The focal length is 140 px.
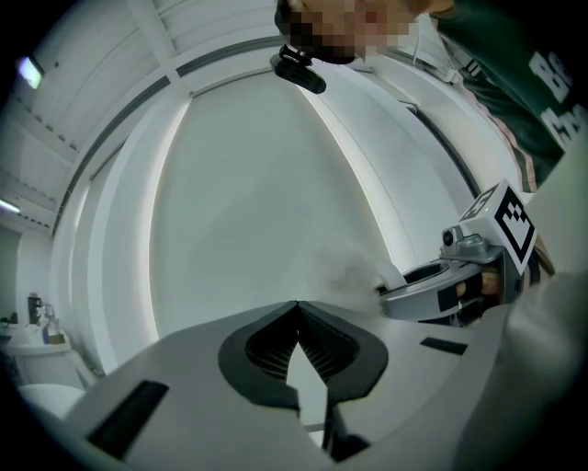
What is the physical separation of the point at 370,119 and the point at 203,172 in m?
0.550

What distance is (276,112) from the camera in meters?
0.482

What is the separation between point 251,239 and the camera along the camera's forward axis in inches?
14.17

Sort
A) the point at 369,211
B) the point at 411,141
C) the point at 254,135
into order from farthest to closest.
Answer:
the point at 254,135
the point at 369,211
the point at 411,141

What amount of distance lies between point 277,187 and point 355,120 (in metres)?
0.306

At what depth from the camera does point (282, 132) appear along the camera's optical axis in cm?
44.5

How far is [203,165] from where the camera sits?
1.422 feet

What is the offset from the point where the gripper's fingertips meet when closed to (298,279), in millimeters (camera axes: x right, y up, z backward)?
(0, -59, -226)

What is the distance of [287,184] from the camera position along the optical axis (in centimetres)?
38.8

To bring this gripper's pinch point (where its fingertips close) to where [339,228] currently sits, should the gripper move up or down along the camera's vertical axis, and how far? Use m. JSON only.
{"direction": "up", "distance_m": 0.067}

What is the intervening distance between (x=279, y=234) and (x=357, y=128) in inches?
14.79

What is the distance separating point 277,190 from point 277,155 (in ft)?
0.458

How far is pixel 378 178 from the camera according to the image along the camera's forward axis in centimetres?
31.3

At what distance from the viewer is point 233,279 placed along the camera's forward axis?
1.129 ft

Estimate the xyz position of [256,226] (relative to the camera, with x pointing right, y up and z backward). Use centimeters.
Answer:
(-10.2, 1.9, -36.6)

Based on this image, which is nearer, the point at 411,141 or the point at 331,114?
the point at 411,141

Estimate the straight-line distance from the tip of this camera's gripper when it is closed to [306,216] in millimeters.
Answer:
272

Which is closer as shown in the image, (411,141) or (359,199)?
(411,141)

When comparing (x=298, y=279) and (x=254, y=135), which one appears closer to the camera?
(x=298, y=279)

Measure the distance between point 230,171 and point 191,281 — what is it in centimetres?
36.8

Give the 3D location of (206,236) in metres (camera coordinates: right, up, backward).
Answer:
(-0.259, -0.009, -0.367)

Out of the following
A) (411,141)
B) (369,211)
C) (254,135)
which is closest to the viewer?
(411,141)

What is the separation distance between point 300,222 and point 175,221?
1.365ft

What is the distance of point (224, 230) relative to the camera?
369 mm

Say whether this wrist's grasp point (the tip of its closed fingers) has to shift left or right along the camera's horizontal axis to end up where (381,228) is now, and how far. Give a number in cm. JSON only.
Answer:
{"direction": "right", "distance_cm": 22.5}

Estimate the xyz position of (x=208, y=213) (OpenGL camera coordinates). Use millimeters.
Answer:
(-265, 61, -383)

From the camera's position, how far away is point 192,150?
0.460 m
